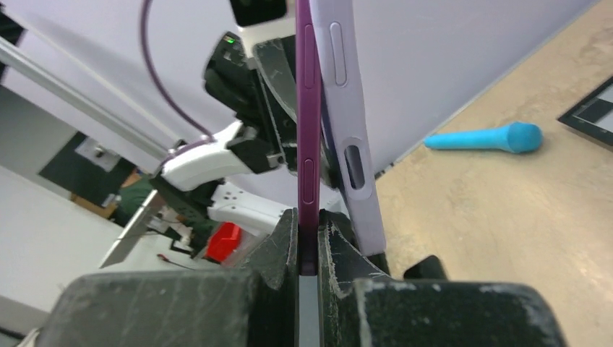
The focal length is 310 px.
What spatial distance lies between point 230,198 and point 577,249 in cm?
50.2

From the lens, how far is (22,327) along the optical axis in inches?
82.71

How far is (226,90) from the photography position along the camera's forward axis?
1.054 ft

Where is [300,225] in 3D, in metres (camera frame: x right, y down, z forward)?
(-0.004, 0.018, 0.116)

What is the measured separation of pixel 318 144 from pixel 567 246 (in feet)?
1.418

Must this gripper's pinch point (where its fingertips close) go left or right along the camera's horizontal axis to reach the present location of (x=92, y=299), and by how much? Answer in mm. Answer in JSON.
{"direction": "left", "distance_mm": 21}

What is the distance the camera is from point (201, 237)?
1709mm

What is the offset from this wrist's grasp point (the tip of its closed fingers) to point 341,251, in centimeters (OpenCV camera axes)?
(1.0, -0.5, -5.6)

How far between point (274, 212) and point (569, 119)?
47.8cm

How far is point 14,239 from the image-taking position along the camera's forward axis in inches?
86.95

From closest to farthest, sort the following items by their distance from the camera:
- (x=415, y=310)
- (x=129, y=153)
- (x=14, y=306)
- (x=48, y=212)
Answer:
(x=415, y=310) → (x=129, y=153) → (x=14, y=306) → (x=48, y=212)

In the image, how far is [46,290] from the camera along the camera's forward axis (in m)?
2.148

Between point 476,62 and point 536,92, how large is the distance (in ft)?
0.551

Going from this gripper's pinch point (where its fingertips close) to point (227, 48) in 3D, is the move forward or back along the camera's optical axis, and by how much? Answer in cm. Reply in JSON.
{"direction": "forward", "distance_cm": 15.0}

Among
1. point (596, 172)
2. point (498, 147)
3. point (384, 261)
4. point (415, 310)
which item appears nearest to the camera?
point (415, 310)

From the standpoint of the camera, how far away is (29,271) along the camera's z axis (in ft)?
7.059

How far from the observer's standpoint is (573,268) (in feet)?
1.201

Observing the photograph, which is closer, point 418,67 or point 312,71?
point 312,71

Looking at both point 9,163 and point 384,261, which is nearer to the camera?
point 384,261

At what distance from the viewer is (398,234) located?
2.035 feet

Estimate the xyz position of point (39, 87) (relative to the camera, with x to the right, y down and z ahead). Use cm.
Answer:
(-76.3, -25.3, 86.6)

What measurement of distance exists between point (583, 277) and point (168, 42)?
2.825 feet

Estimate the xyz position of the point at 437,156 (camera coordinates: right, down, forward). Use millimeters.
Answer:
(265, -45, 662)

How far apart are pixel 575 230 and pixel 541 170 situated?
111mm

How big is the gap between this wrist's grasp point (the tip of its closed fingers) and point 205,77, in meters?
0.239

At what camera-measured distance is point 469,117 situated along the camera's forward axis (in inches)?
25.80

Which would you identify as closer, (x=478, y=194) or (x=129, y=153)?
(x=478, y=194)
